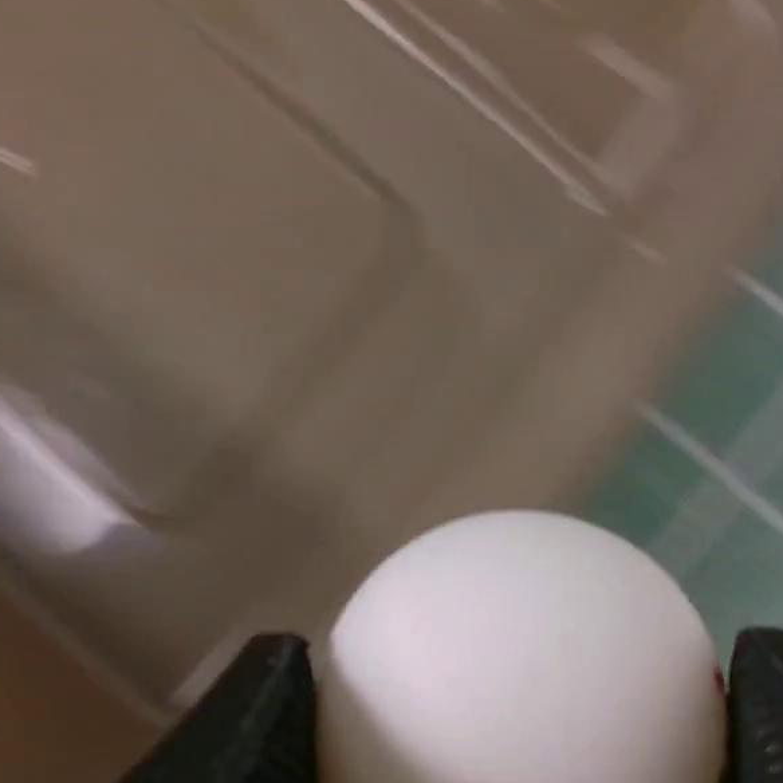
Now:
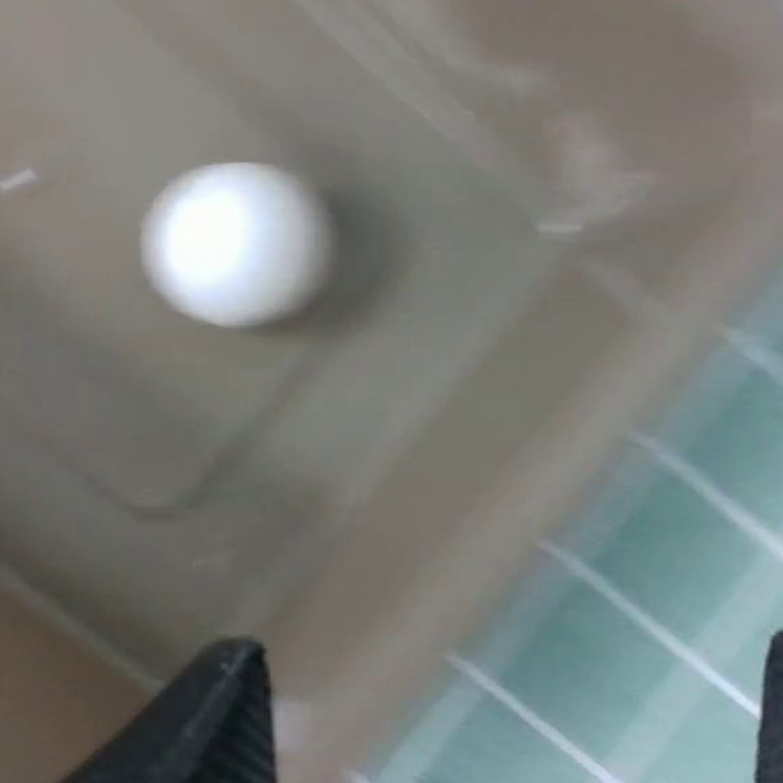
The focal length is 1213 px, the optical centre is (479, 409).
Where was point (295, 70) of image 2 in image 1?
[299, 44]
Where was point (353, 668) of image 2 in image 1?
hidden
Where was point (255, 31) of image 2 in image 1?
[258, 5]
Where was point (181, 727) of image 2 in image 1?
on the gripper
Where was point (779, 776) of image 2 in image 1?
on the gripper
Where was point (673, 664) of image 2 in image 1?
hidden
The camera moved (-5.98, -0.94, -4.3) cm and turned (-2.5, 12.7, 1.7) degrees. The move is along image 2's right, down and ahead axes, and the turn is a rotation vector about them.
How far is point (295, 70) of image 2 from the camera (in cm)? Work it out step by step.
Match in image 1: (299, 44)
Lens distortion: small
Corrected for the turn = (299, 44) rotated by (2.5, -12.7, -1.7) degrees = (-8, -29)
Disparity in x = -8 - 295 = -303 px
Pixels from centre = -8 - 479 = -487 px
Depth = (focal length · move right - pixels from centre · move ahead) / disparity = (1213 · (-5.98) - (-487) · (-4.3)) / (-303) = (-7253.74 - 2094.1) / (-303) = -9347.84 / (-303) = 30.9 cm
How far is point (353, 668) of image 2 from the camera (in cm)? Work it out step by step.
Match in image 1: hidden, so can't triangulate
Estimated depth ≈ 23.1 cm
